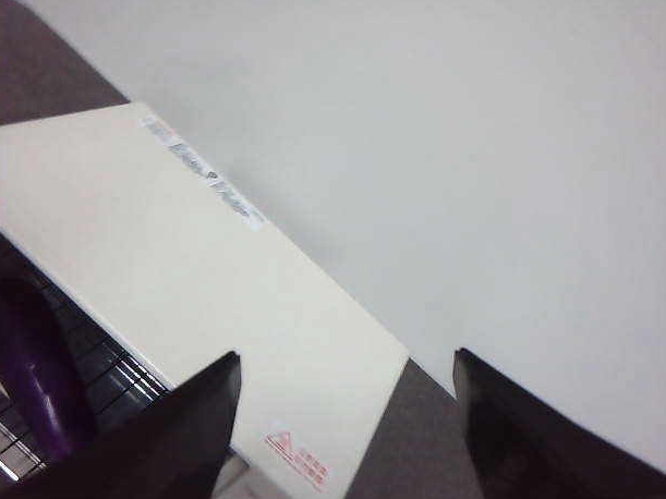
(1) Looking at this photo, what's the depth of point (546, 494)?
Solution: Looks like 7.5 cm.
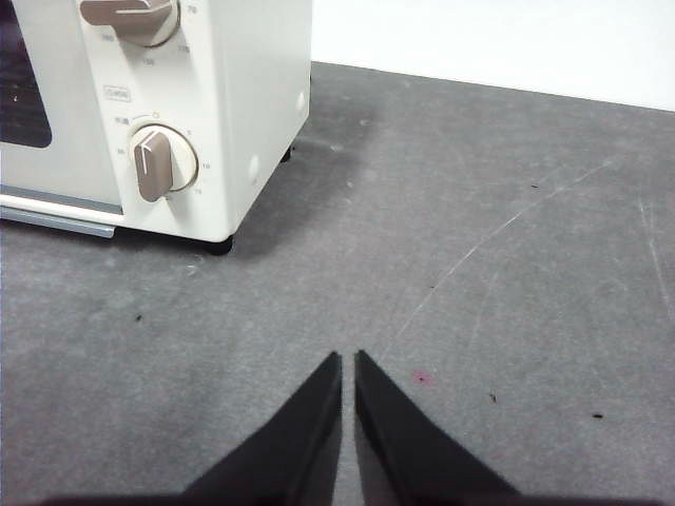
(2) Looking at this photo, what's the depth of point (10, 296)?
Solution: Looks like 26.9 cm.
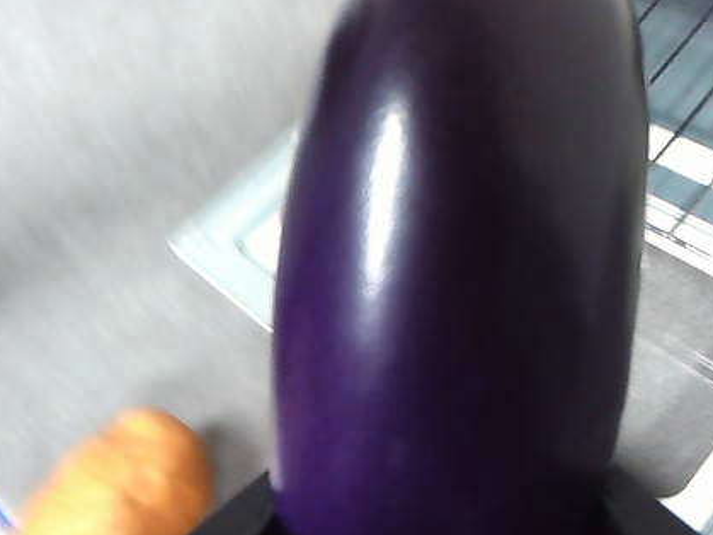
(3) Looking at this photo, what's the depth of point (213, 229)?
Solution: Looks like 45.8 cm.
